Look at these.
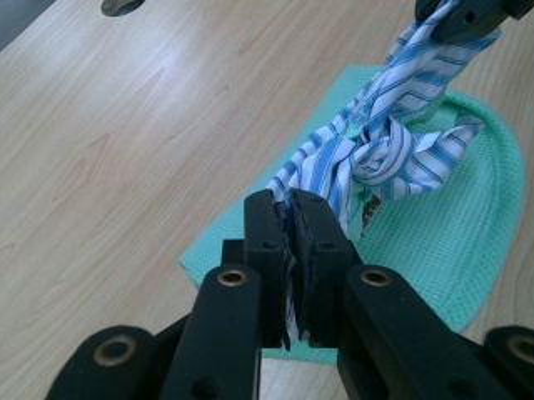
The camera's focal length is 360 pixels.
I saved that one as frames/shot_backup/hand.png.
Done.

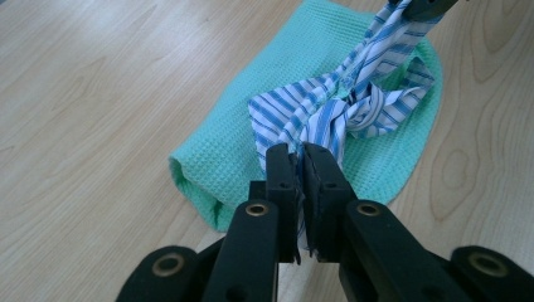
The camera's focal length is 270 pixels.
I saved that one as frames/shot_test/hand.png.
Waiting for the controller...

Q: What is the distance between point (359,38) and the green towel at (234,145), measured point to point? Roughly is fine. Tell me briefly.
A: approx 12 centimetres
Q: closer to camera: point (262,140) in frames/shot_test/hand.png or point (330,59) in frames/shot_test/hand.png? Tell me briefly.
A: Going with point (262,140) in frames/shot_test/hand.png.
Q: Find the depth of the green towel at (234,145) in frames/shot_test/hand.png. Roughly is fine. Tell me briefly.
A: Maybe 15 centimetres.
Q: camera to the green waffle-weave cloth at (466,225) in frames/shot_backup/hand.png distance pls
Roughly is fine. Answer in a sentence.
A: The camera is 19 centimetres from the green waffle-weave cloth at (466,225) in frames/shot_backup/hand.png.
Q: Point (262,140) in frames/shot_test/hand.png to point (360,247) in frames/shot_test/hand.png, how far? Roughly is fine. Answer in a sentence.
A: My estimate is 9 centimetres.
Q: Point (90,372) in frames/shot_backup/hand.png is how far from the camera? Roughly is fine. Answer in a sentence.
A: The camera is 5 centimetres from point (90,372) in frames/shot_backup/hand.png.
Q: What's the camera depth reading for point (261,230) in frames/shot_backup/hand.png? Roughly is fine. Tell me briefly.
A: 9 centimetres from the camera.
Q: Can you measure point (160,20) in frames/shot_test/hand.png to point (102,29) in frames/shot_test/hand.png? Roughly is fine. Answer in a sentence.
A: It's about 6 centimetres.
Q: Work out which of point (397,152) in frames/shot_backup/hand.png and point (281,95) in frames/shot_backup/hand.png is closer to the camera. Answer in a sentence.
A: Point (397,152) in frames/shot_backup/hand.png is nearer.
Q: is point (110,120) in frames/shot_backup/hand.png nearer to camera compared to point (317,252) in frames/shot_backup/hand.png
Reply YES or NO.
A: NO
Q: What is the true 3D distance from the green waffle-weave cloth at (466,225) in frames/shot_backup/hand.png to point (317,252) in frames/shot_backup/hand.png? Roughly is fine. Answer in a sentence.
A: I get 15 centimetres.
